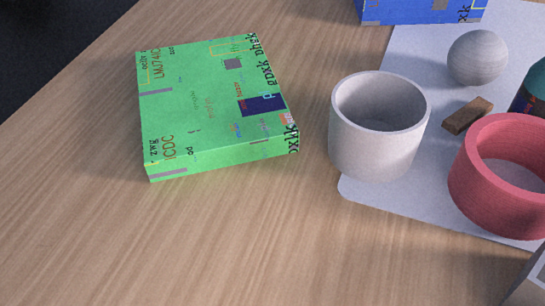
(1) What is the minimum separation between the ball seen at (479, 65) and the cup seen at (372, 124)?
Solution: 9 cm
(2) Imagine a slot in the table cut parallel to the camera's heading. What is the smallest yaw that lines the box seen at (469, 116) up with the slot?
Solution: 54 degrees
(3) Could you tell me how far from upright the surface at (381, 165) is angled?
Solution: 2 degrees
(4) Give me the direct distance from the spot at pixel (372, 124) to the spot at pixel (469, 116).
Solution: 9 cm
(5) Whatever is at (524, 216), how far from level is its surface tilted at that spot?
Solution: 90 degrees
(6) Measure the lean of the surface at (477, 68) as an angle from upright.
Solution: 12 degrees
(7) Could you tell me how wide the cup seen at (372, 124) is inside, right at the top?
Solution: 7 cm
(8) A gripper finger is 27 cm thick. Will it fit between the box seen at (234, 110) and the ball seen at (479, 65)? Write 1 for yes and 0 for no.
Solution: 0
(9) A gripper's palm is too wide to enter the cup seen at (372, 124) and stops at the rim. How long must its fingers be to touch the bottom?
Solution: 5 cm
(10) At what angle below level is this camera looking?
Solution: 48 degrees
